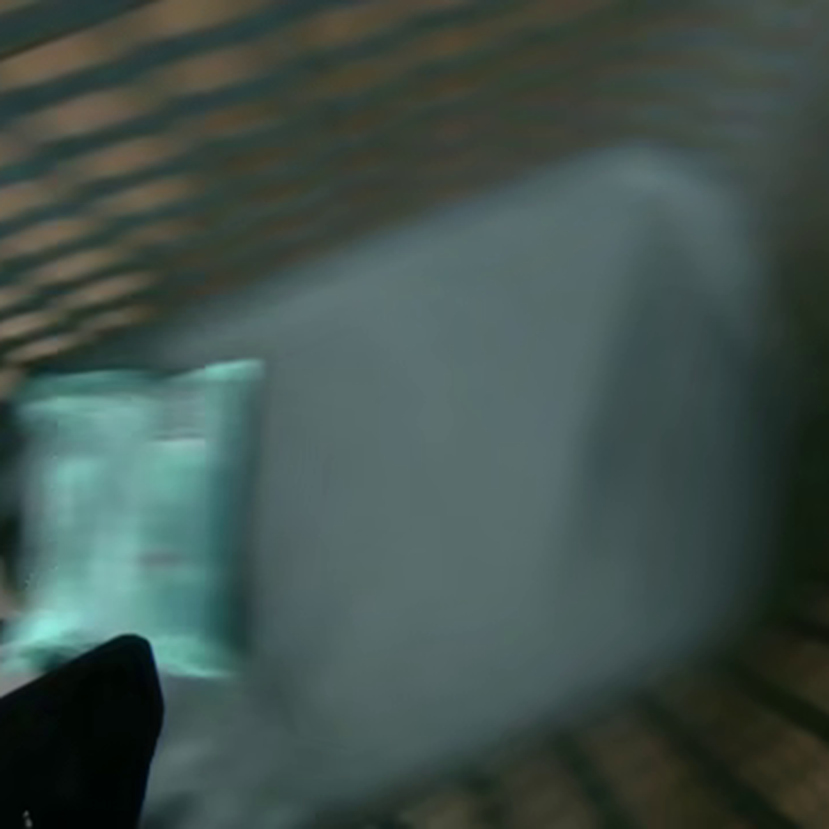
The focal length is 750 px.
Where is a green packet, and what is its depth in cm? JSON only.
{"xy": [134, 436], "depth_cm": 30.3}
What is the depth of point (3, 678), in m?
0.284
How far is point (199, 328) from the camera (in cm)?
33.6
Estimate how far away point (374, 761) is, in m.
0.313
